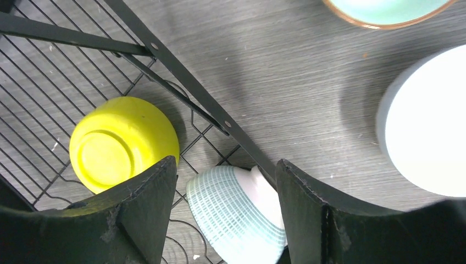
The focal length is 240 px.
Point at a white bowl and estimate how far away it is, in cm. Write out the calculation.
Pixel: (421, 115)
Endpoints: (421, 60), (421, 187)
Span in the image = 187 - 60 = 127 px
Actual span ≈ 10.2 cm
Depth = focal length · actual span / span in the image = 240 · 10.2 / 127 = 19.3 cm
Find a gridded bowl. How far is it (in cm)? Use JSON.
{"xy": [233, 202], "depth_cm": 18.7}
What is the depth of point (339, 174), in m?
0.266
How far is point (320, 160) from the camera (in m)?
0.266
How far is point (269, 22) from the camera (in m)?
0.242
